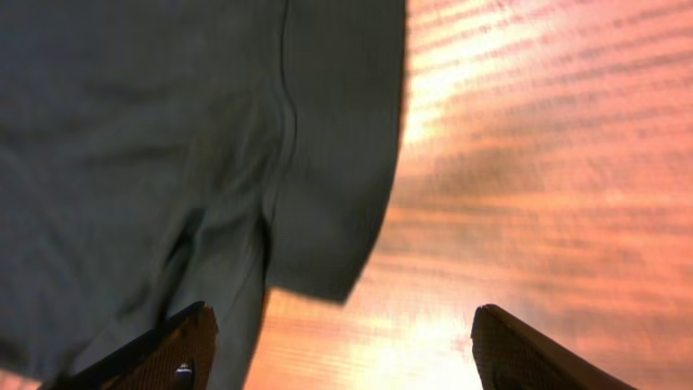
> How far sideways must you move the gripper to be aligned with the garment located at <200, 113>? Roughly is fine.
Close to 3 inches left.
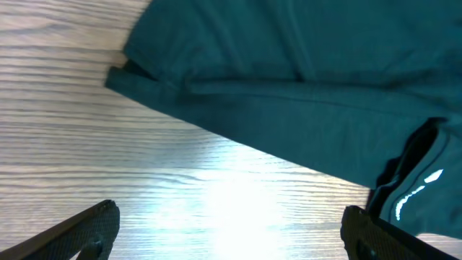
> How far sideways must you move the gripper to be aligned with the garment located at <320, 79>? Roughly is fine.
Close to 3 inches right.
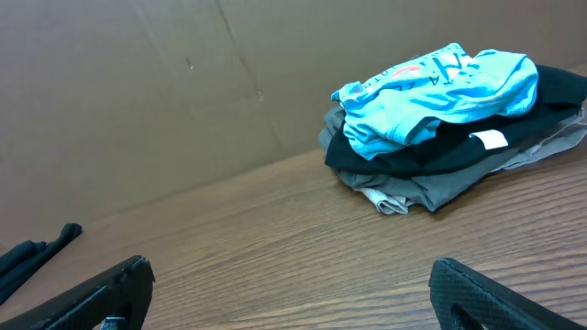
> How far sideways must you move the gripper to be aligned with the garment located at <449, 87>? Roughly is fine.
Close to 7 inches right.
